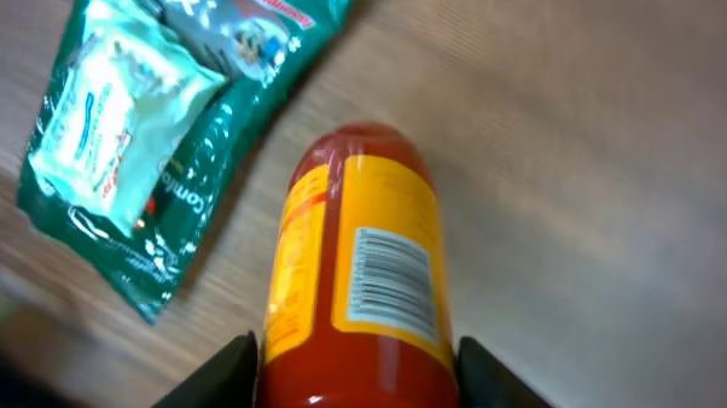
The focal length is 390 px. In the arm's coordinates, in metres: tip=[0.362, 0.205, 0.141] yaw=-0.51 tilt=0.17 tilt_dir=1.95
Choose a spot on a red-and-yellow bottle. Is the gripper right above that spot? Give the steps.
Red-and-yellow bottle: pixel (360, 273)
Spot straight below the gripper: (391, 189)
Gap right in the image ≈ 0.001 m
Gap up in the image ≈ 0.022 m, ignoring height (the point only appears below the landing spot because of the viewpoint)
Image right, in the arm's axes = (cos(yaw), sin(yaw)) = (cos(-0.51), sin(-0.51)) = (0.873, -0.488)
Image up, in the arm's axes = (-sin(yaw), cos(yaw)) = (0.488, 0.873)
Move = gap right × image right + gap up × image up = 0.001 × (0.873, -0.488) + 0.022 × (0.488, 0.873) = (0.012, 0.019) m
Target = tip + move = (0.362, 0.205) + (0.012, 0.019) = (0.374, 0.224) m
Length of the move = √(0.012² + 0.019²) = 0.022 m
Lined up (within 0.02 m)? 0.022 ≥ 0.02, so no
